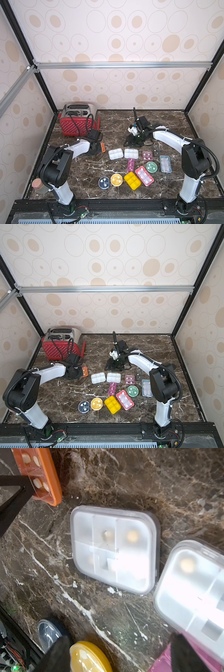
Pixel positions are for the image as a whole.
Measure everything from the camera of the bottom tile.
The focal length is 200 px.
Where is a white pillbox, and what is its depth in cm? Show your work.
Location: (114, 550)
Edges: (110, 585), (118, 509)
Size in the image = √((118 - 110)² + (585 - 509)²) = 76 px
Real size ≈ 6.9 cm
Distance from the camera = focal length · real size / size in the image = 200 · 6.9 / 76 = 18.2 cm
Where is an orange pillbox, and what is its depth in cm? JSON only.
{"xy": [41, 468], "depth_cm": 21.2}
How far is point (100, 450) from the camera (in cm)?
19.4
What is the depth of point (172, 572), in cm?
15.9
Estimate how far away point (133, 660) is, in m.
0.233
